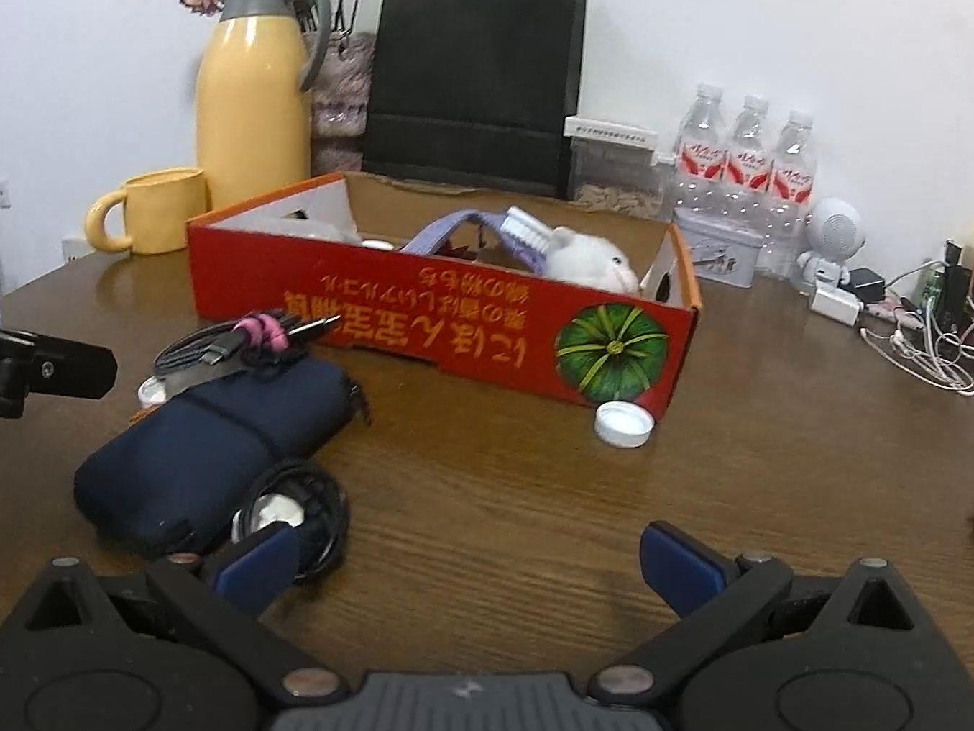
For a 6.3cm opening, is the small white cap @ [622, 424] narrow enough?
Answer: Yes.
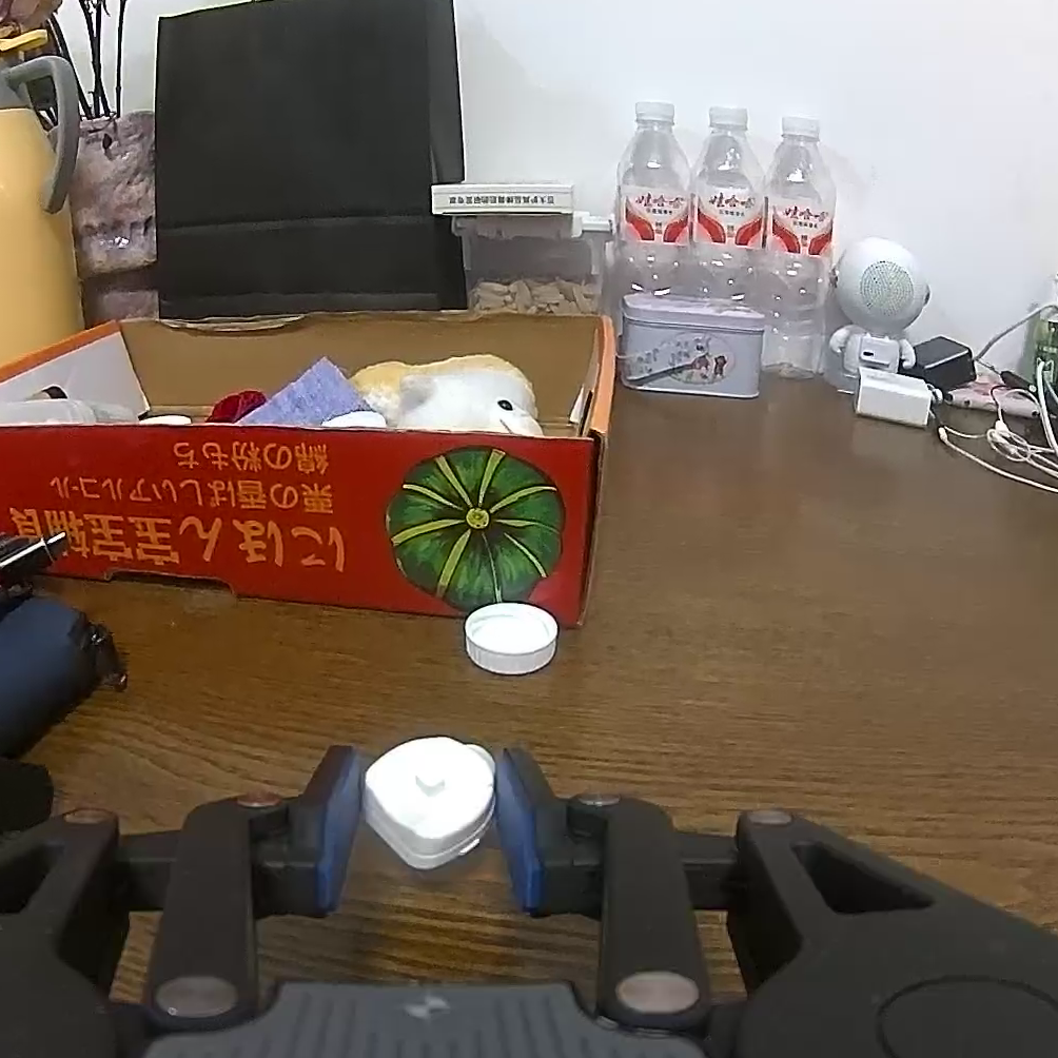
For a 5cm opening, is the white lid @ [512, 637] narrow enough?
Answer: Yes.
